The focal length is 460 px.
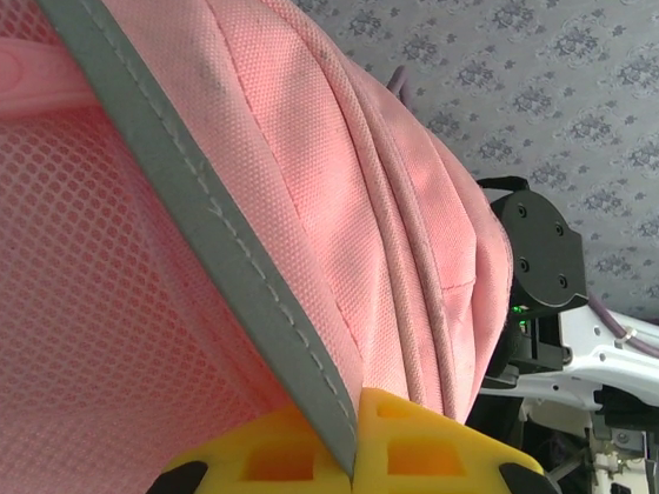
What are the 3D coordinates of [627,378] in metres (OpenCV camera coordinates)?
(0.224, 0.099, 0.337)

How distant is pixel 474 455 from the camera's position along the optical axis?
6.5cm

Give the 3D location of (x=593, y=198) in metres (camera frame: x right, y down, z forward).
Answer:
(0.393, -0.073, 0.668)

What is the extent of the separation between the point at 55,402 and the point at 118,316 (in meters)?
0.023

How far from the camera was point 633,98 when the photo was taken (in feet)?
1.888

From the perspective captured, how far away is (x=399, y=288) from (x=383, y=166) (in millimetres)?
32

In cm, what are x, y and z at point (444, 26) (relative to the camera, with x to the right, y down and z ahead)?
(15.7, -30.1, 61.9)

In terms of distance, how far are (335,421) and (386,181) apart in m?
0.068

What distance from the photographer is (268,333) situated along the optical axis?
0.227 feet

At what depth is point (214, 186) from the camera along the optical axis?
0.073 meters

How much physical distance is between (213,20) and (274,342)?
64 millimetres

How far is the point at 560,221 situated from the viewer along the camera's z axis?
0.731ft

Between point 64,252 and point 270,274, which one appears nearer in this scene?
point 270,274

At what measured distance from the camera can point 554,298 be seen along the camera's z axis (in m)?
0.205

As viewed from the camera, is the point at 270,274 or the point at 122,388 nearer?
the point at 270,274

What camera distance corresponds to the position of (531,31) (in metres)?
0.580

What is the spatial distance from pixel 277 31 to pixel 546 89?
0.619 metres

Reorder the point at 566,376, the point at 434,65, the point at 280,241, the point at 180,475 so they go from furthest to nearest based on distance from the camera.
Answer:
1. the point at 434,65
2. the point at 566,376
3. the point at 280,241
4. the point at 180,475

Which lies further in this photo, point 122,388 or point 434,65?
point 434,65

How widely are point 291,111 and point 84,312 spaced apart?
0.062 m

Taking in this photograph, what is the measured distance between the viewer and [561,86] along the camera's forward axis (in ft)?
1.975

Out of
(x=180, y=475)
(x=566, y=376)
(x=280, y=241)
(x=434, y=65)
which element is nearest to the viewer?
(x=180, y=475)

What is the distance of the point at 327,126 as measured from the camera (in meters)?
0.108
